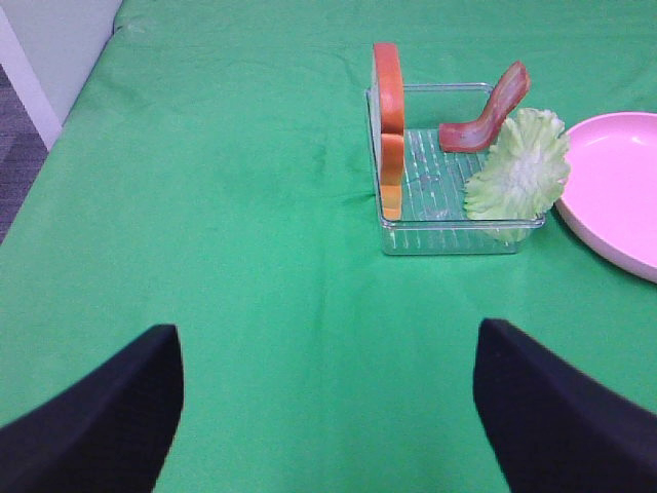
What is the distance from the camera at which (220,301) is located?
41.4 cm

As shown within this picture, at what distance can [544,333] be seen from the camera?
1.299ft

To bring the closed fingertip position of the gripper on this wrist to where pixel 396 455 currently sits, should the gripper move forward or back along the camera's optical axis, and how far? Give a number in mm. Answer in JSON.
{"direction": "forward", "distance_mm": 217}

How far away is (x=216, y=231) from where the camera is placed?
0.462 m

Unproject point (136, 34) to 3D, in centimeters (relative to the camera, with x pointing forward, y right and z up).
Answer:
(68.4, -25.5, 25.4)

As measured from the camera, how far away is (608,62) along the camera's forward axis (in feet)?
2.112

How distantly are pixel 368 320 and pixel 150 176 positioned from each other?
265mm

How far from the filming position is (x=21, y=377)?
372 mm

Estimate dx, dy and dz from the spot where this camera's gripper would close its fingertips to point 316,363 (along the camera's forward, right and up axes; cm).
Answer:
(25.8, -0.7, -7.2)

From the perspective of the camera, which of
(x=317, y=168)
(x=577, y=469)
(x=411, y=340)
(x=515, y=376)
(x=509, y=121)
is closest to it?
(x=577, y=469)

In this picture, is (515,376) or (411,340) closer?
(515,376)

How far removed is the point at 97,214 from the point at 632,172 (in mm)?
518

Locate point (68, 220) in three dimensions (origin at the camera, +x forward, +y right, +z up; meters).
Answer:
(0.471, -0.238, 0.003)

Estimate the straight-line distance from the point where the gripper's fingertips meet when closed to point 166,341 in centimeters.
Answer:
3.7

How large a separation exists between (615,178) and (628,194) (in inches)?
0.87

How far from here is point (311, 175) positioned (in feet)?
1.675

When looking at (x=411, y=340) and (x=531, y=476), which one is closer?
(x=531, y=476)

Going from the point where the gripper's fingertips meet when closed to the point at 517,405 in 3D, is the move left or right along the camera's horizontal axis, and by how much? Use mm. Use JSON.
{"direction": "right", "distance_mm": 37}

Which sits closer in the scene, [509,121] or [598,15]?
[509,121]

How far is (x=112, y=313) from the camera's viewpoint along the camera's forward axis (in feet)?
1.333

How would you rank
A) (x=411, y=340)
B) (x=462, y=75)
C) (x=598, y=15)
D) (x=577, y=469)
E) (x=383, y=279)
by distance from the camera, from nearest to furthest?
(x=577, y=469)
(x=411, y=340)
(x=383, y=279)
(x=462, y=75)
(x=598, y=15)

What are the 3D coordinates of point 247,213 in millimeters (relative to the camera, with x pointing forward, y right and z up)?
(477, -74, 10)

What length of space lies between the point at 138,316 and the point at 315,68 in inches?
14.93

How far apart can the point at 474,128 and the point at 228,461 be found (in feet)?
1.310

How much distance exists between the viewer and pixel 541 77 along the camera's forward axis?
621 millimetres

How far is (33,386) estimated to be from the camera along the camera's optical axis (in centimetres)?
36.7

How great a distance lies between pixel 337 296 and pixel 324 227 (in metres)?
0.075
